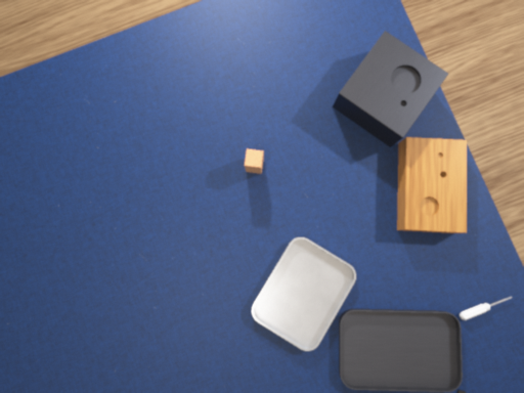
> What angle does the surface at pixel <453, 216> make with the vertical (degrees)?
Around 90°
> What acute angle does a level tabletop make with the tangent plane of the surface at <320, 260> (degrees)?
Around 0°
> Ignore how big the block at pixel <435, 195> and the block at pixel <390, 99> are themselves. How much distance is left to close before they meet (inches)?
Around 0.3 inches
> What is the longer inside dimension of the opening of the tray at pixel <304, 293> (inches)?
Around 6.2 inches
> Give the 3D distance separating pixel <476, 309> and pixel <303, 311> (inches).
Around 11.5 inches
